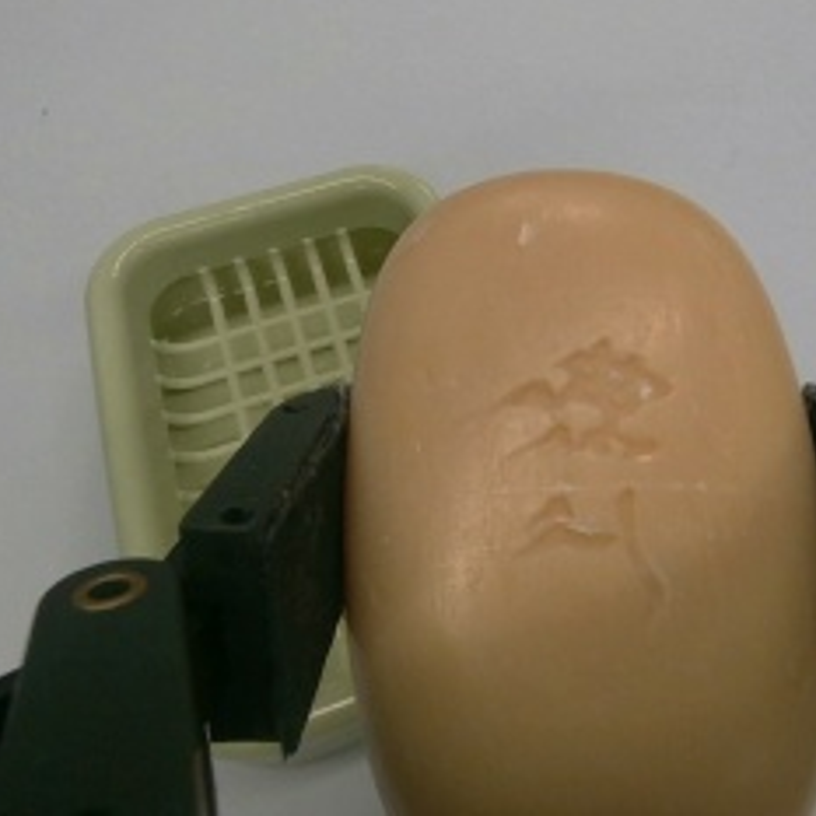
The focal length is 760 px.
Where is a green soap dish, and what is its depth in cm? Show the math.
Location: (229, 327)
Edge pixels: (106, 431), (378, 169)
Apparent size = sqrt((378 - 106)^2 + (431 - 169)^2) = 378 px
Real size ≈ 8.6 cm
Depth = focal length * real size / apparent size = 760 * 8.6 / 378 = 17.3 cm
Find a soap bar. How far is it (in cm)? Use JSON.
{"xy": [586, 502], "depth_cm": 7.6}
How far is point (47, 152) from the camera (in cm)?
23.1
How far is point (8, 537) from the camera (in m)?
0.180
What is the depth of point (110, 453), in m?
0.157
